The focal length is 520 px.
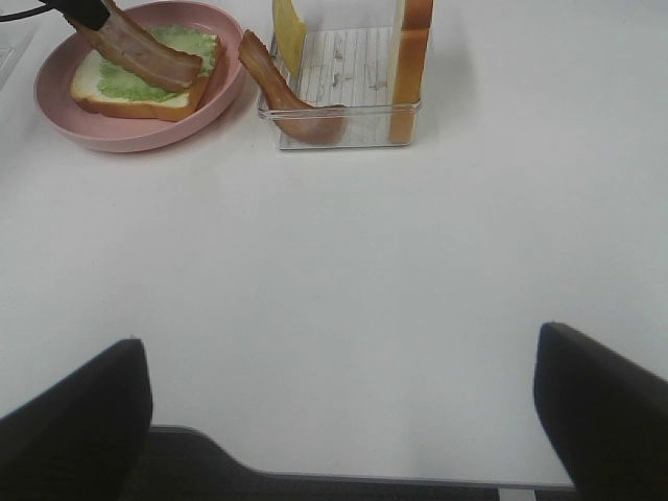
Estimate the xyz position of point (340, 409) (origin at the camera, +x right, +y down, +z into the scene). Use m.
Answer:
(0.004, 0.111, 0.326)

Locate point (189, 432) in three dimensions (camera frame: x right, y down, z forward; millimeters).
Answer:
(-91, 126, 329)

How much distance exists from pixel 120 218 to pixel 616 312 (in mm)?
375

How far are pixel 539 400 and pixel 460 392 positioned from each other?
21.5 cm

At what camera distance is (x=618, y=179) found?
402mm

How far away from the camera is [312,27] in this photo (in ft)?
1.824

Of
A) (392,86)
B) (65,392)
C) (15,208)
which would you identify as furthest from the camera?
(15,208)

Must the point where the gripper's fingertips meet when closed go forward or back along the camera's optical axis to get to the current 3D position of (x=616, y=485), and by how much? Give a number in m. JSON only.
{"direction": "back", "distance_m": 0.029}

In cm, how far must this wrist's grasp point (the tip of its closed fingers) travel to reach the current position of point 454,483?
22.3

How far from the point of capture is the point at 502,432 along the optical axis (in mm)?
309

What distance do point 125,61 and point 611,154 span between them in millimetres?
412

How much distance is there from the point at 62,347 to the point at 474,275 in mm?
295

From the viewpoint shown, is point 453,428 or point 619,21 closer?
point 453,428

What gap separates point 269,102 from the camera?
0.421 m

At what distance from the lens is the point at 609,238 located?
1.226 ft

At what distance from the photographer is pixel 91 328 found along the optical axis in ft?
1.236

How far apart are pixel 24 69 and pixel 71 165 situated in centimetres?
18.3

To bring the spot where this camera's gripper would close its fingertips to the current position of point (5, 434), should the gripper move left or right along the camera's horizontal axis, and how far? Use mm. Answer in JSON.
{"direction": "left", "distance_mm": 50}

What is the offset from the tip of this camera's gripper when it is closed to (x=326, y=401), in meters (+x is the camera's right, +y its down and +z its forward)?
(-0.005, 0.076, 0.210)

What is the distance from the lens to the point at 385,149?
0.445m

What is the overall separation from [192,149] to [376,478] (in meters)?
0.313

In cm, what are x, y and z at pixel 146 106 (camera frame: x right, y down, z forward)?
(-17.0, -11.3, 47.5)

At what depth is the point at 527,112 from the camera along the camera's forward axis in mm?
452

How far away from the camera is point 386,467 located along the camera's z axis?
12.04 inches

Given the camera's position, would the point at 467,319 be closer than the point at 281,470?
No

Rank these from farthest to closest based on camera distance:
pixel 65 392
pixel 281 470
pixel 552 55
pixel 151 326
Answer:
pixel 552 55, pixel 151 326, pixel 281 470, pixel 65 392

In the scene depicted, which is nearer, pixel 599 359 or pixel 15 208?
pixel 599 359
